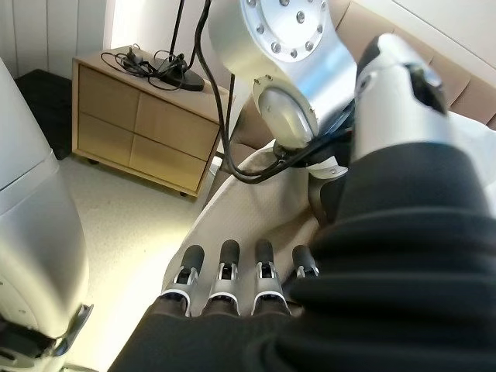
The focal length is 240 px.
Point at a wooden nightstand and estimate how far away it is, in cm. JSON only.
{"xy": [157, 135], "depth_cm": 73.2}
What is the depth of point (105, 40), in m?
0.880
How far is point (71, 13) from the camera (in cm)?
82.2
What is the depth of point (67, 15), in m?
0.821
